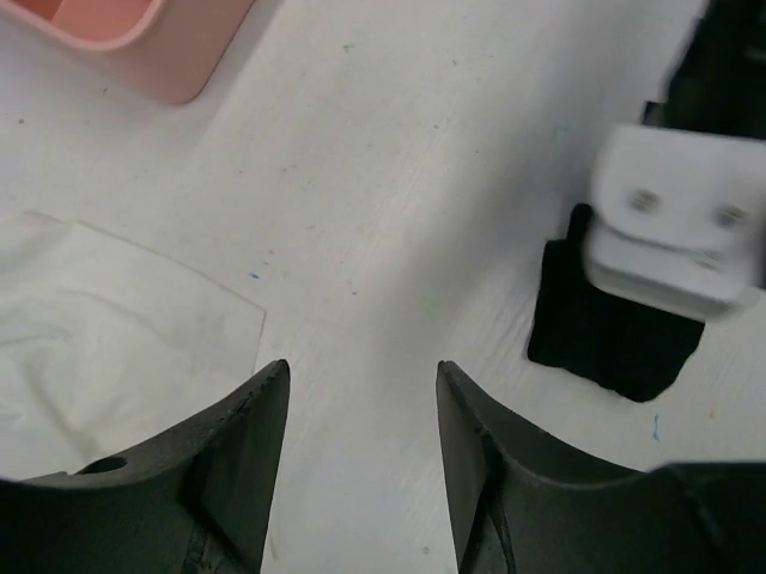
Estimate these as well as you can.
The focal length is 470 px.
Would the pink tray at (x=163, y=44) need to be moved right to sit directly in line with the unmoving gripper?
Yes
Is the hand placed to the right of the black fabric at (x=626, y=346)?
No
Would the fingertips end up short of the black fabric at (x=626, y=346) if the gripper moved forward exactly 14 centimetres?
No
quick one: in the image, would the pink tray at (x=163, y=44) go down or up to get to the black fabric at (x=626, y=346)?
down
